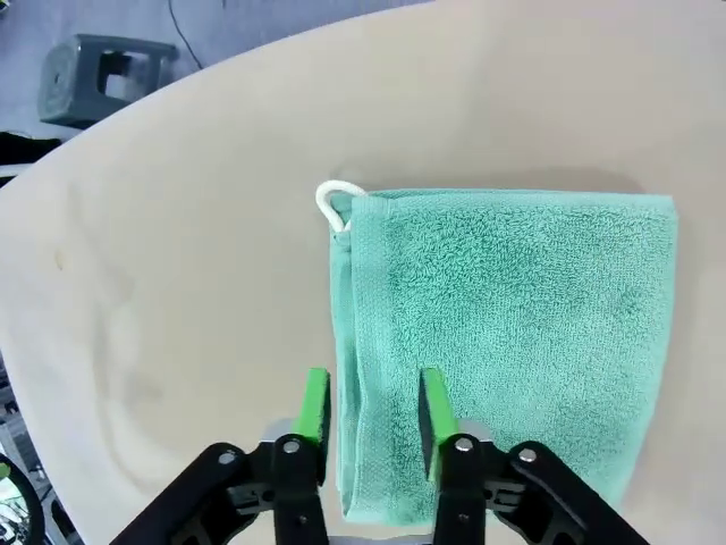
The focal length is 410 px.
Question: Let me know the depth of the mint green towel at 509,328.
A) 18 centimetres
B) 29 centimetres
C) 11 centimetres
Answer: A

Question: Let me know the depth of the spot at 208,461.
A) 22 centimetres
B) 10 centimetres
C) 5 centimetres
Answer: B

Question: Let me know the depth of the spot at 256,241.
A) 2 centimetres
B) 5 centimetres
C) 11 centimetres
D) 23 centimetres
Answer: D

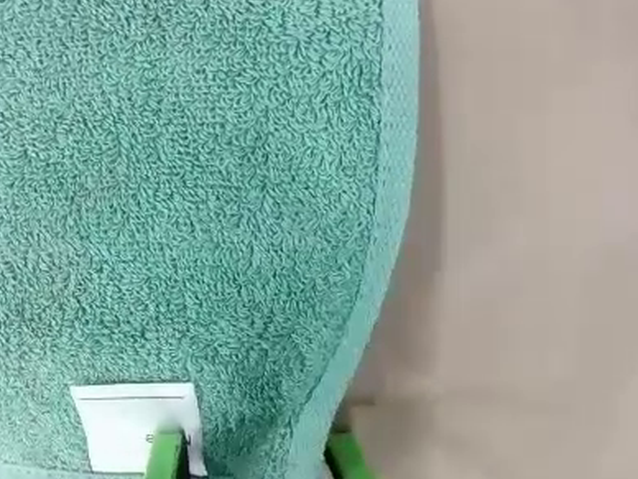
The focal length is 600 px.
Question: Let me know the depth of the small white tag at 132,427.
A) 7 centimetres
B) 14 centimetres
Answer: B

Question: Let me know the depth of the spot at 522,433.
A) 15 centimetres
B) 56 centimetres
C) 29 centimetres
D) 7 centimetres
Answer: A

Question: Let me know the depth of the spot at 175,10.
A) 3 centimetres
B) 6 centimetres
C) 24 centimetres
D) 12 centimetres
Answer: D

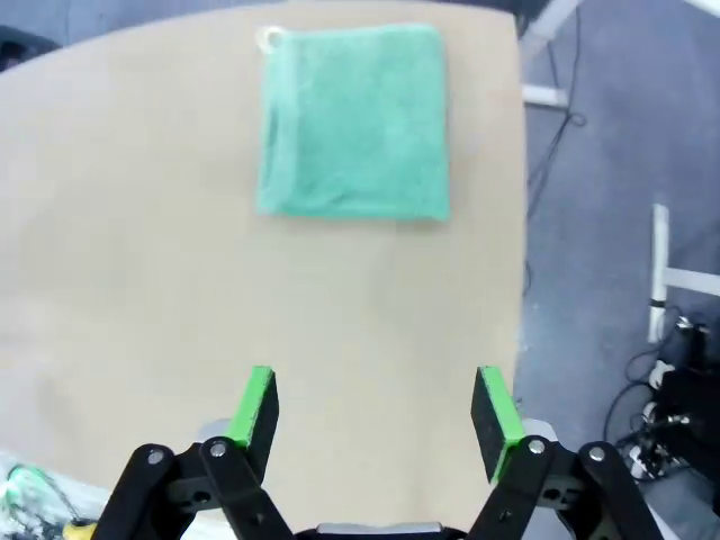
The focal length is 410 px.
Question: Let me know the depth of the spot at 612,277.
A) 214 centimetres
B) 125 centimetres
Answer: B

Question: Let me know the depth of the mint green towel at 354,125.
A) 13 centimetres
B) 21 centimetres
C) 34 centimetres
Answer: C

Question: Let me know the depth of the spot at 604,136.
A) 120 centimetres
B) 179 centimetres
Answer: A

